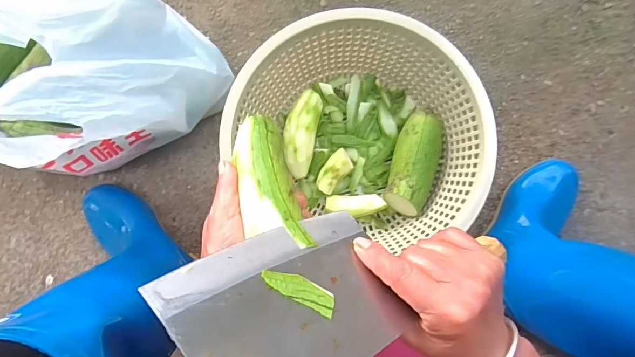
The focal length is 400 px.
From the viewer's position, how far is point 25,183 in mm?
602

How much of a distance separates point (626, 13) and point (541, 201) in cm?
33.9

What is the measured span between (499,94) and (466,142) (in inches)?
6.07

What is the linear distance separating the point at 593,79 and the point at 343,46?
0.388 metres

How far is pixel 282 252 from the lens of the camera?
267 millimetres

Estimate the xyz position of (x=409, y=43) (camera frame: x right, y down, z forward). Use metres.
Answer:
(0.116, -0.172, 0.511)

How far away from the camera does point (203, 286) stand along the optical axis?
0.225 metres

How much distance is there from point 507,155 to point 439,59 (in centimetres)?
21.2

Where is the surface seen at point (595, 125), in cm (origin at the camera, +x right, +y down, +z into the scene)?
(41.4, -8.0, 61.9)

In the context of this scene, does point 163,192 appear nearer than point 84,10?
No

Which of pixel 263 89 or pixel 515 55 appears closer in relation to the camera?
pixel 263 89

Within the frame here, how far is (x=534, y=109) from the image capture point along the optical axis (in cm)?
61.9

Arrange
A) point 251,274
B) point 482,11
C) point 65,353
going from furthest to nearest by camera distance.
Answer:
point 482,11, point 65,353, point 251,274

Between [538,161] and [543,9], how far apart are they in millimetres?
231

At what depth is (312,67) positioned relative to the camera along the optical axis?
0.574m

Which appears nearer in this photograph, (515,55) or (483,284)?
(483,284)

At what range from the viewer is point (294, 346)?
22.2 centimetres

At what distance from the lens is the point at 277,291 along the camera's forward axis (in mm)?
243

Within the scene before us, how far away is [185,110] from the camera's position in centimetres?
52.0

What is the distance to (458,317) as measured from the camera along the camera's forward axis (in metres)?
0.250

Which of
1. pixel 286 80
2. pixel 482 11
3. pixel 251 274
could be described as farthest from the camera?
pixel 482 11

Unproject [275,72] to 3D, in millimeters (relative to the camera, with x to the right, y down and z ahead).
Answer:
(-56, -141, 526)

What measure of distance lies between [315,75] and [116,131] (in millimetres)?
299
